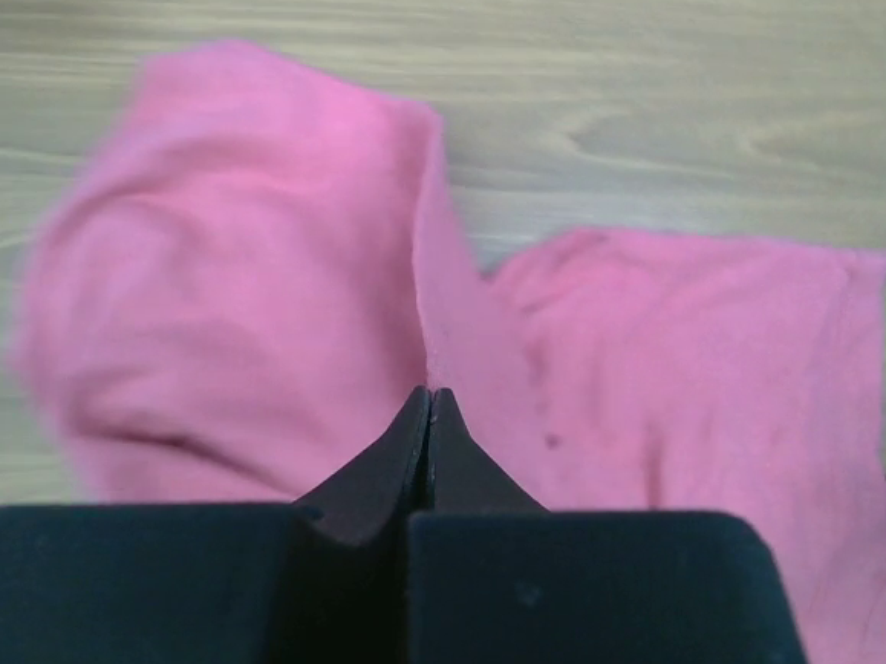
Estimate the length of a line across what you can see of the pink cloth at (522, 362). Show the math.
Real span ≈ 45.9 cm
Endpoints: (39, 236), (877, 455)
Span in the image = √((877 − 39)² + (455 − 236)²) = 866 px
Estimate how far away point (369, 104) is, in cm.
30.3
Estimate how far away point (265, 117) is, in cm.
29.3
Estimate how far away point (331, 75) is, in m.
0.306
